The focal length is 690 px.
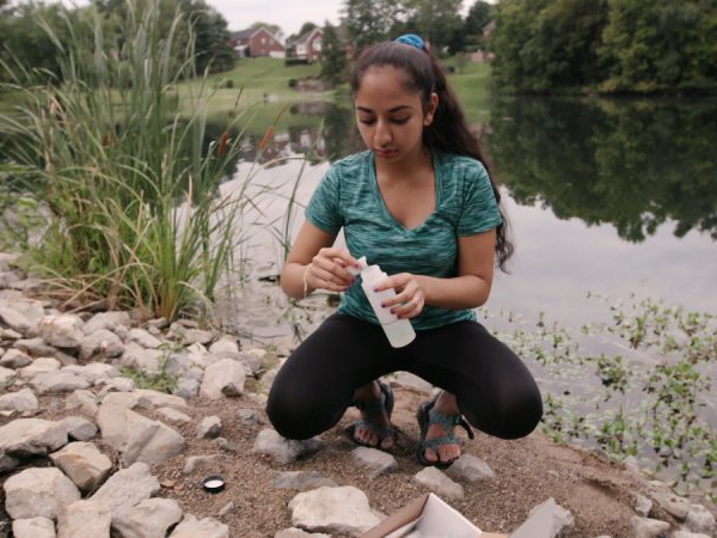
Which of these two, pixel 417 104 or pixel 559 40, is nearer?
pixel 417 104

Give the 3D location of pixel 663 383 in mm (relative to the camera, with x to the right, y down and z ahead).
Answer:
(1304, 488, 2934)

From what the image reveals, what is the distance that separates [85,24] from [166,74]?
34.0 inches

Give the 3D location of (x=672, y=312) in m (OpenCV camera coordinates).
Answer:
(1.74, 0.24, 3.80)

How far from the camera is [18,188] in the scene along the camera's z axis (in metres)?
4.62

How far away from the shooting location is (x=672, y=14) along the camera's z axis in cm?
2557

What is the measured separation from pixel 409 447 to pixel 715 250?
161 inches

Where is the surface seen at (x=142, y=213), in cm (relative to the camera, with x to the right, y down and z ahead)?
(-105, -27, 332)

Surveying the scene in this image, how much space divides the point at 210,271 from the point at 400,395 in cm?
129

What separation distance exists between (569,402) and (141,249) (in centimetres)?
210

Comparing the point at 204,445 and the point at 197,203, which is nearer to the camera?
the point at 204,445

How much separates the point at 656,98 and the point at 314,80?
20.8 metres

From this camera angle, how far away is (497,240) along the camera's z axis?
6.82 ft

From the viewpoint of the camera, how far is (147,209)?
127 inches

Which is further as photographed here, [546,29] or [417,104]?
[546,29]

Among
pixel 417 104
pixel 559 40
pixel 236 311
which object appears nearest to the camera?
pixel 417 104

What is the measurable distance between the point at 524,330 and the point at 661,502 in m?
1.64

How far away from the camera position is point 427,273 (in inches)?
73.7

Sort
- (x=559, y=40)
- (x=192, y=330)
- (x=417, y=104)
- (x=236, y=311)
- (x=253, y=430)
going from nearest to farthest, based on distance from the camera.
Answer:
(x=417, y=104) → (x=253, y=430) → (x=192, y=330) → (x=236, y=311) → (x=559, y=40)

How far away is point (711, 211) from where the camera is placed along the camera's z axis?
254 inches

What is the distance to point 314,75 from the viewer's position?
4343cm

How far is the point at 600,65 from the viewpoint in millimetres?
30100

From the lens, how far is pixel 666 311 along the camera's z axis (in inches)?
147
